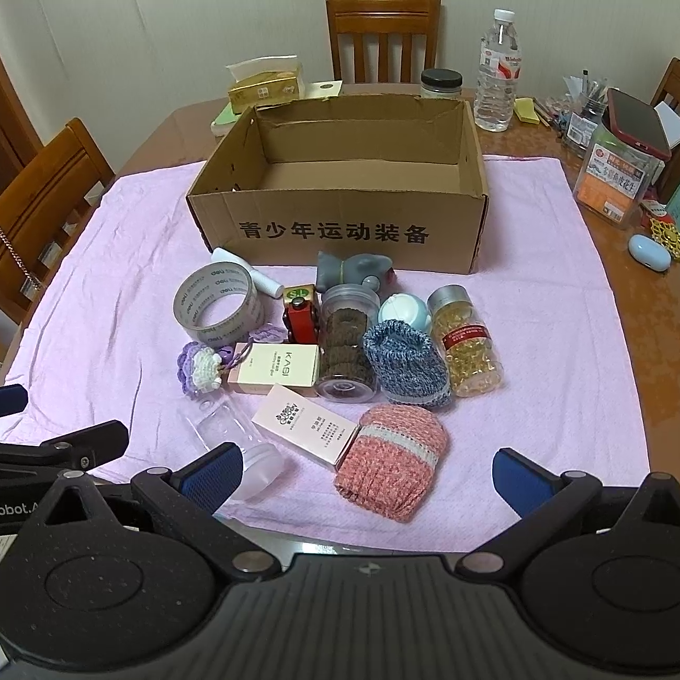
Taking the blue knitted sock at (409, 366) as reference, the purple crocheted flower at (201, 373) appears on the left side in the photo.
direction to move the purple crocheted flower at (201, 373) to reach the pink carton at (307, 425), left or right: right
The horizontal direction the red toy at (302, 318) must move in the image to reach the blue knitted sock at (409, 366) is right.
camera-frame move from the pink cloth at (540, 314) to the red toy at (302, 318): 232 mm left, 10 mm down and 34 mm back
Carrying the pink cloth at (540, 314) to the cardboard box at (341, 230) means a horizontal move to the left in the frame.
